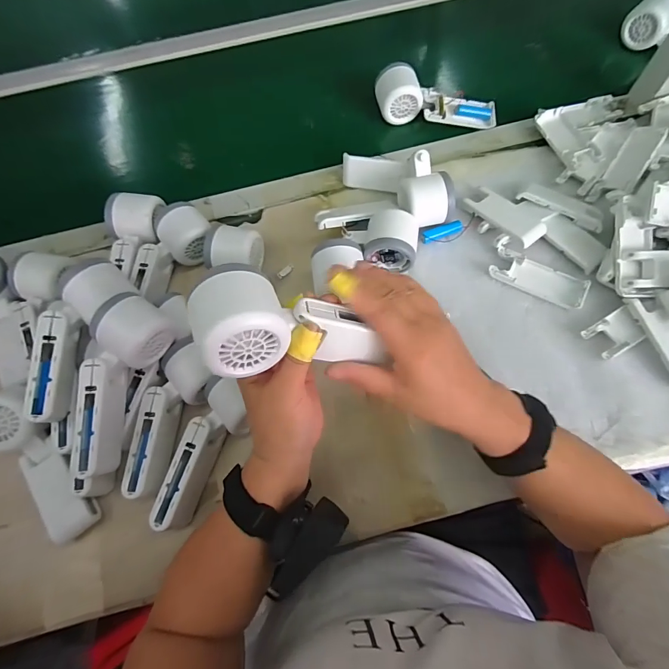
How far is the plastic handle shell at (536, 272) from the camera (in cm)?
45.6
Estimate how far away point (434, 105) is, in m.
0.52
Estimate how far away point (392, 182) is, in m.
0.46
